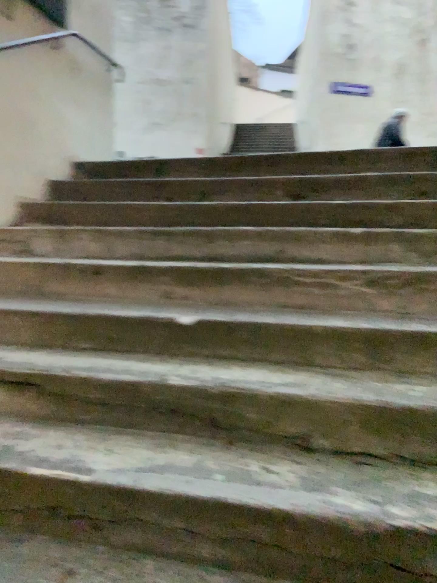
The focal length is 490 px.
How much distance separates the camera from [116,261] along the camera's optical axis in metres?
2.09

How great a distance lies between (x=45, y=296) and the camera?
206 cm

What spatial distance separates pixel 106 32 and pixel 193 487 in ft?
12.4

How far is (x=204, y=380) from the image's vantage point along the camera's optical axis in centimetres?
144

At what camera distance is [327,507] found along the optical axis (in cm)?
104

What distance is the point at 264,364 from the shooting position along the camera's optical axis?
1.59 metres

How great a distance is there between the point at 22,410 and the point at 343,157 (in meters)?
2.13

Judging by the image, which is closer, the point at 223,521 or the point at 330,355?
the point at 223,521

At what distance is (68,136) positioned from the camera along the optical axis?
3293 millimetres

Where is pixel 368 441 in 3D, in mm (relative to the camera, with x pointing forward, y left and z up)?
(1265, -392, -406)

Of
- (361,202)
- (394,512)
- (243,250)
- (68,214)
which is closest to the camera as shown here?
(394,512)

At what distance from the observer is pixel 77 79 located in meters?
3.37

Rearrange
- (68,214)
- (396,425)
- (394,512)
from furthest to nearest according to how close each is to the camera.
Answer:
(68,214) → (396,425) → (394,512)

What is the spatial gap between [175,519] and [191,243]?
1.39 m

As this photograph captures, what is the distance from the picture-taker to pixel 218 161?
3.03m

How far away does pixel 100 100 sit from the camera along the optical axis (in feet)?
11.9

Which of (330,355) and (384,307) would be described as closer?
(330,355)

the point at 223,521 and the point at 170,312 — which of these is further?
the point at 170,312

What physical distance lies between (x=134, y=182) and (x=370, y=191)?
55.9 inches

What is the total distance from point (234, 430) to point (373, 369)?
494mm

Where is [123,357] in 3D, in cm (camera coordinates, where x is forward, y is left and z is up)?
(163, 32, -24)

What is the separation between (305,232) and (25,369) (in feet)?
4.51

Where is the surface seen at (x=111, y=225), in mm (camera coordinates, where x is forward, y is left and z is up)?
(2627, 571, 321)
